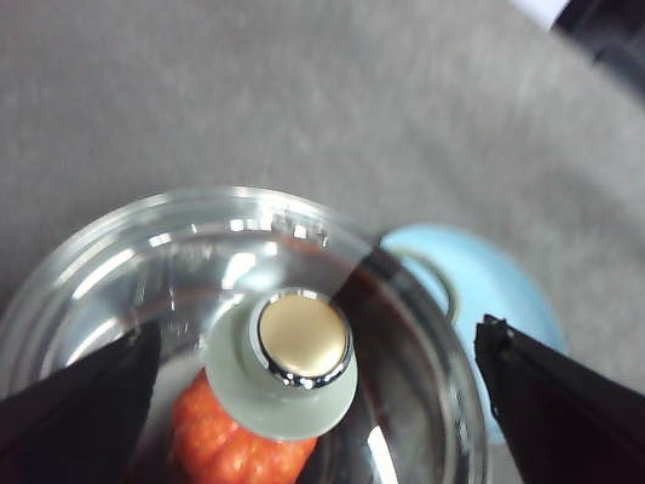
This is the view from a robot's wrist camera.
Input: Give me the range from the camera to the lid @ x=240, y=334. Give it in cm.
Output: about 23.4 centimeters
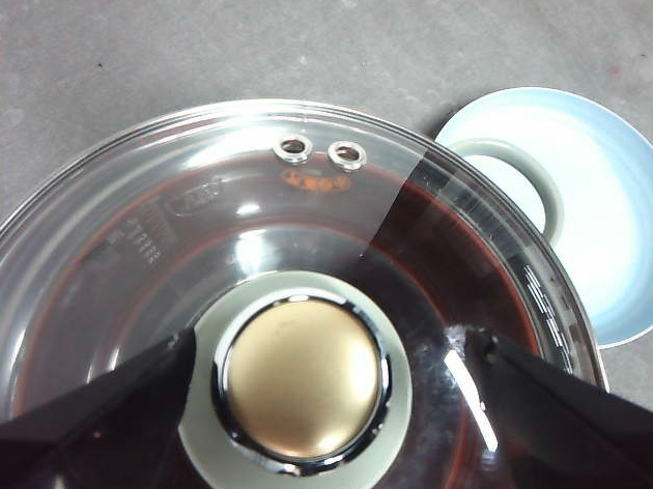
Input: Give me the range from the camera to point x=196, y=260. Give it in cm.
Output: about 17.4 centimeters
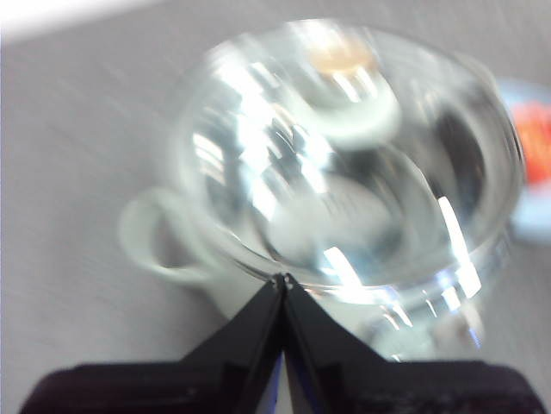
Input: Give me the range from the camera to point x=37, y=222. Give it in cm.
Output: about 43.6 centimeters
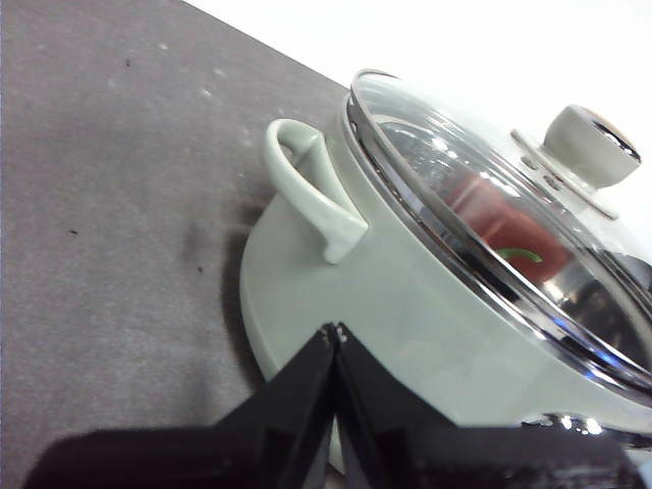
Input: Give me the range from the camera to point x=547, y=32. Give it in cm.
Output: about 78.0 centimeters
